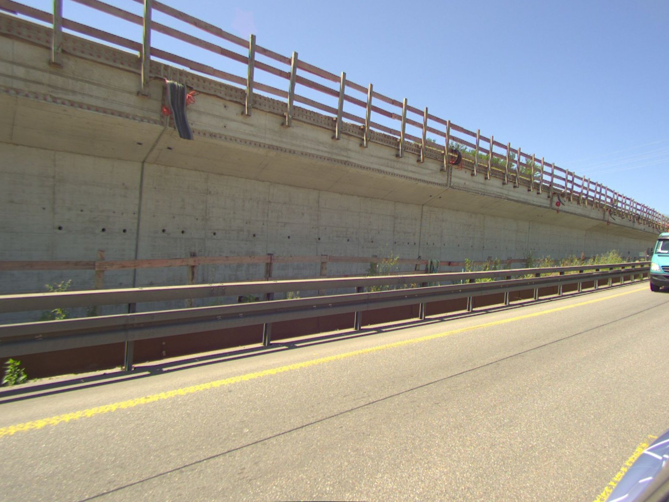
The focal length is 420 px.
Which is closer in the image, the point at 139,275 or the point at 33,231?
the point at 33,231

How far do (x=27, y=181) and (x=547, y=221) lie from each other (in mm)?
24304

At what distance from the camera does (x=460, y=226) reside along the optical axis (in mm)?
17462

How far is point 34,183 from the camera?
24.2 ft

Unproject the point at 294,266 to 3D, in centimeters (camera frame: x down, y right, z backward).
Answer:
(40, -112, -1154)

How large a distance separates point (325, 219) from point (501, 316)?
17.8ft

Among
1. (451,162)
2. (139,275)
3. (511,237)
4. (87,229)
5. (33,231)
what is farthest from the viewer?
(511,237)

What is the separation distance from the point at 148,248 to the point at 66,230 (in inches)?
61.3

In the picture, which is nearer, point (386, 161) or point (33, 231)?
point (33, 231)

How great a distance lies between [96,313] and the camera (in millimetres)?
6852

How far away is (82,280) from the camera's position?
7983 mm

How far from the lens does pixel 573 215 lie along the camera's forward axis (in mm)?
24465

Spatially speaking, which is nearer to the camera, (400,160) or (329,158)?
(329,158)

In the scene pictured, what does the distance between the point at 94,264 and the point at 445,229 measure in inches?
513

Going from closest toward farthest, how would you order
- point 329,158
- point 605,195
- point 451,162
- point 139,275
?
point 139,275 → point 329,158 → point 451,162 → point 605,195

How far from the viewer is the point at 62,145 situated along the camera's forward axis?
7503mm

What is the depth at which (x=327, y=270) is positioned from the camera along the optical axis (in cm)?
1042

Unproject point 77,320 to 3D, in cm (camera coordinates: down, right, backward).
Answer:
(107, -413, -656)

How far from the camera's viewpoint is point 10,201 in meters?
7.17

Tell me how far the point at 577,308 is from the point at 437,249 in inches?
234

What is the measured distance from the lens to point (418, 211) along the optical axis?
1536 centimetres

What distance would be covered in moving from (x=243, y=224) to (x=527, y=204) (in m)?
14.8

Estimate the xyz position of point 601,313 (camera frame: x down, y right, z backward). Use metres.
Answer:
(1.42, 6.33, -10.04)
